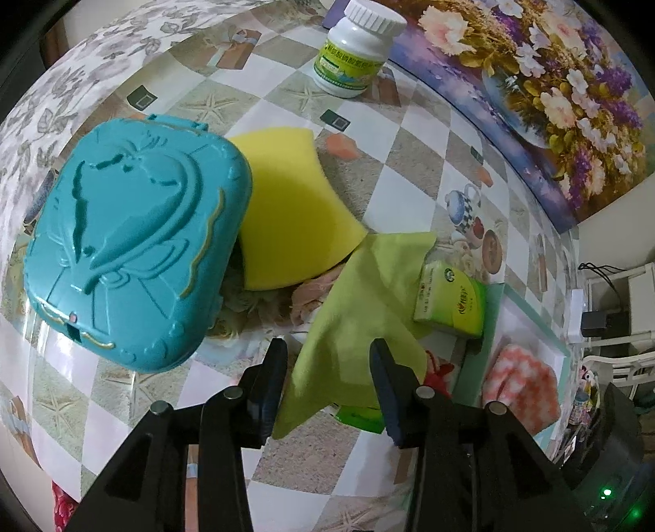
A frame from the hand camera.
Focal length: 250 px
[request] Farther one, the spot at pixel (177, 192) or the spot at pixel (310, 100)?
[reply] spot at pixel (310, 100)
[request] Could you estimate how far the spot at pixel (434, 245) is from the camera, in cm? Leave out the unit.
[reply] 20.6
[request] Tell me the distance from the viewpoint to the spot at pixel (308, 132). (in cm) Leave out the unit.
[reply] 14.6
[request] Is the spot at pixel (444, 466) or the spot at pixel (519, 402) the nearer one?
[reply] spot at pixel (444, 466)
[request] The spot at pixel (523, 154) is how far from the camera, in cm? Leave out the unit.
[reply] 28.1
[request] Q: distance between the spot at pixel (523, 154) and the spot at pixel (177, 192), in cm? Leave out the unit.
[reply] 47.1
